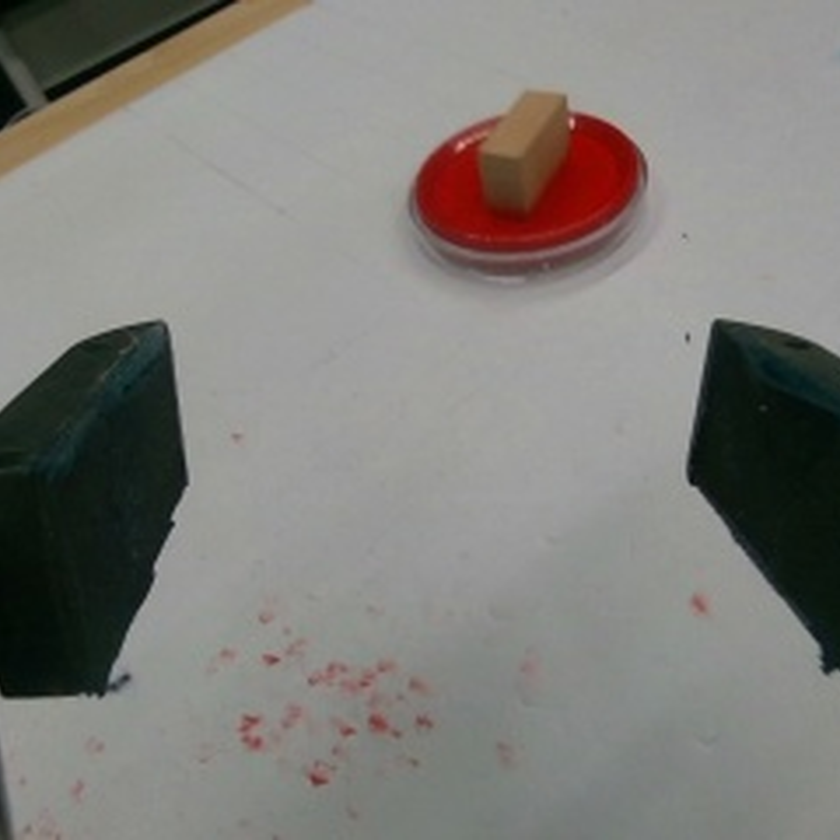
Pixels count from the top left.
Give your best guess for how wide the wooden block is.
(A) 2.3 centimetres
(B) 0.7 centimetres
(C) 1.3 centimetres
A

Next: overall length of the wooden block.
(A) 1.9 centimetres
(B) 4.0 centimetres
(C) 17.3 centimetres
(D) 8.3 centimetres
B

